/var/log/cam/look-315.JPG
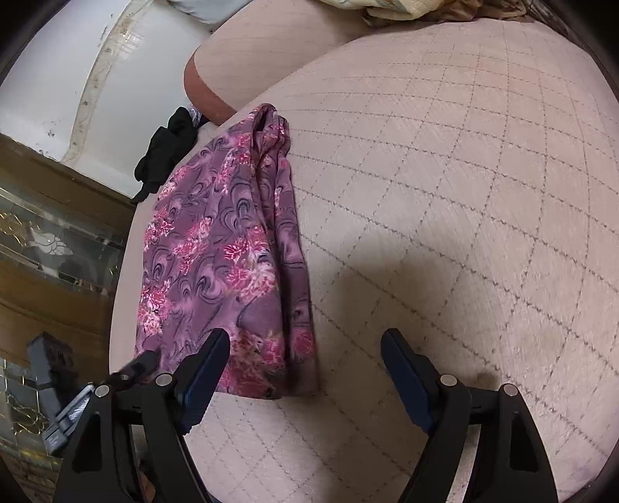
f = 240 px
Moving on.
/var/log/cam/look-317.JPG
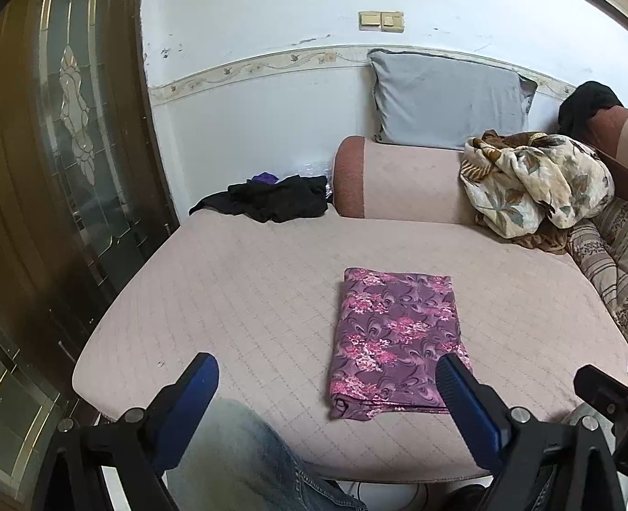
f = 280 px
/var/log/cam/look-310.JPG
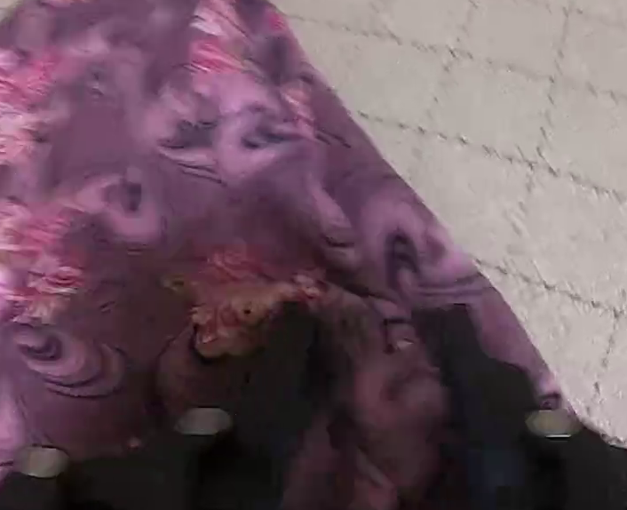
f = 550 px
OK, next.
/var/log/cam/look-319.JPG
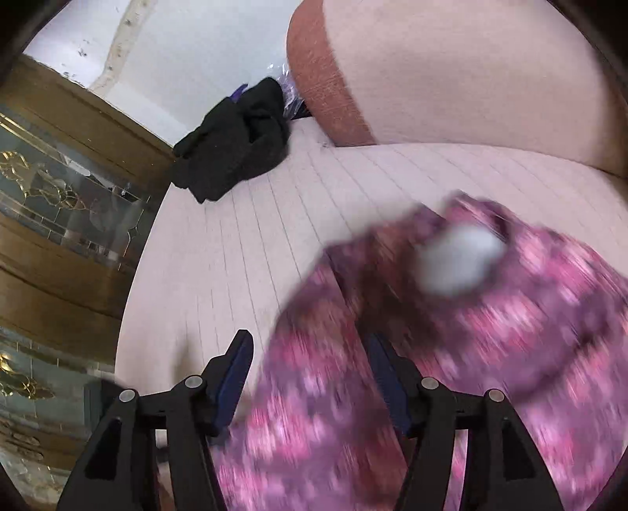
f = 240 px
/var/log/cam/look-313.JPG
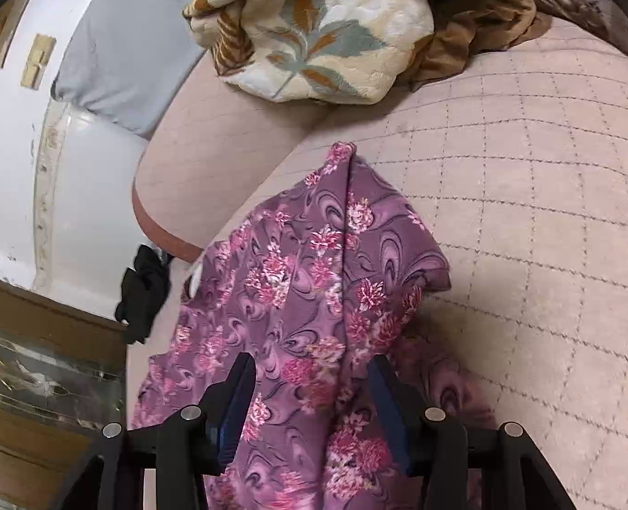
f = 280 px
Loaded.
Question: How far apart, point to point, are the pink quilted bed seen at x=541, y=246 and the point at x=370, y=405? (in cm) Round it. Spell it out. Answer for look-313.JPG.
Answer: Fourteen centimetres.

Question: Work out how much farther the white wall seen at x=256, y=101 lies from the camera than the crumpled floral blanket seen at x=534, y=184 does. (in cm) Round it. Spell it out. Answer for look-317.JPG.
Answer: Forty-five centimetres.

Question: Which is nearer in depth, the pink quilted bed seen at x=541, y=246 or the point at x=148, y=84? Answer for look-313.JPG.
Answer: The pink quilted bed seen at x=541, y=246.

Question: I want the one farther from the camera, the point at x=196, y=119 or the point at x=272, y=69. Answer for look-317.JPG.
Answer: The point at x=196, y=119.

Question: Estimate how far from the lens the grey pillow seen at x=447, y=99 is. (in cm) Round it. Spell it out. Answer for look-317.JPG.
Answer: Seventy-eight centimetres.

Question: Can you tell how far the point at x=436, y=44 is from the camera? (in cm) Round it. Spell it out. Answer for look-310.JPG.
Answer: Eighteen centimetres.

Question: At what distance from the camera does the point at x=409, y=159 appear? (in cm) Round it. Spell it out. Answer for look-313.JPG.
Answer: Twenty-one centimetres.

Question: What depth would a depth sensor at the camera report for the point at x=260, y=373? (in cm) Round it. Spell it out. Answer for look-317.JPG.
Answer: Forty-one centimetres.

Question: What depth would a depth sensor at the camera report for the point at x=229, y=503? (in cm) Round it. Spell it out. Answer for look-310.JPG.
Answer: Seven centimetres.

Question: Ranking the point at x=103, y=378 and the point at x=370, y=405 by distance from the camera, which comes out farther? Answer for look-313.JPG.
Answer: The point at x=103, y=378.

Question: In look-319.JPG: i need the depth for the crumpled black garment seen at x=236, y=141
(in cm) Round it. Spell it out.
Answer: Thirty-three centimetres.

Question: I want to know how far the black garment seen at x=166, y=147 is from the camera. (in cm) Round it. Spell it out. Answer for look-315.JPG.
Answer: Forty-nine centimetres.

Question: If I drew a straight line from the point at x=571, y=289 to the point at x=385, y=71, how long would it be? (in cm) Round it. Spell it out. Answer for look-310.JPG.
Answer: Ten centimetres.

